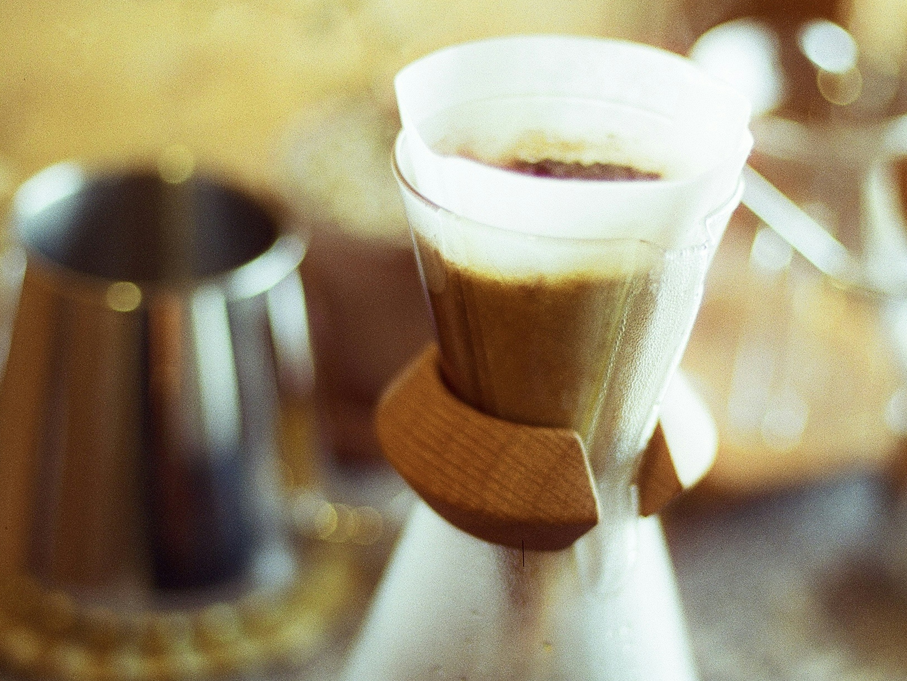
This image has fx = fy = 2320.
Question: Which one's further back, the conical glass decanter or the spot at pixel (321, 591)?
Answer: the spot at pixel (321, 591)

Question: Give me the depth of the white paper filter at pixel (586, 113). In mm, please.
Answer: 593 mm

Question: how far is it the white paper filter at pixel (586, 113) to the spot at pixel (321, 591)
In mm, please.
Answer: 277 mm

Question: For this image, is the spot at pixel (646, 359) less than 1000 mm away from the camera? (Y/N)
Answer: Y

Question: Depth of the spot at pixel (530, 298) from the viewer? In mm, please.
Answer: 548 mm

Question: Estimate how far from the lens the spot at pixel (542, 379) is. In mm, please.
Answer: 563 mm

